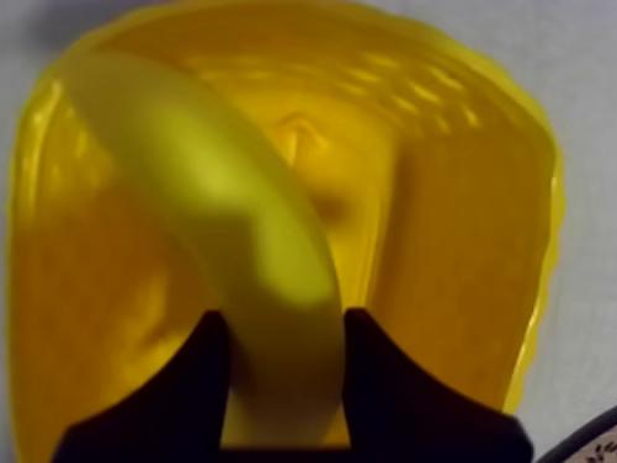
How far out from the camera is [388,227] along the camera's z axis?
0.801ft

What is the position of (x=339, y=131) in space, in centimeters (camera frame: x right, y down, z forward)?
(1.6, -5.1, 23.8)

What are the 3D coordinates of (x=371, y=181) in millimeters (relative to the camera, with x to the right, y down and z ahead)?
(32, -26, 243)

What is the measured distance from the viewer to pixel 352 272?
0.250 m

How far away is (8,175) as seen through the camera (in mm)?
243

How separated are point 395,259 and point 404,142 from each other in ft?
0.195

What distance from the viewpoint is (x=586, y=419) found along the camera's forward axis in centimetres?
27.6

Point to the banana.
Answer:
[222, 221]

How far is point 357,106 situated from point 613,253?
196 mm

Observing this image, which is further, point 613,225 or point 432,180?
point 613,225

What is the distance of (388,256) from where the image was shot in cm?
24.4

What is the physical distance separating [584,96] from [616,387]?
0.200m

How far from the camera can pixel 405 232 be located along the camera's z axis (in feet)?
0.784

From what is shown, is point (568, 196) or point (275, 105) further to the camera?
point (568, 196)

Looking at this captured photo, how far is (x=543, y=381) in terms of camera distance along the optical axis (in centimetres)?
27.3

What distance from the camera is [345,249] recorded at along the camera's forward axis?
0.815ft

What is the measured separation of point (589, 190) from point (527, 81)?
0.078 metres

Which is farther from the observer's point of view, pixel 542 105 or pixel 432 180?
pixel 542 105
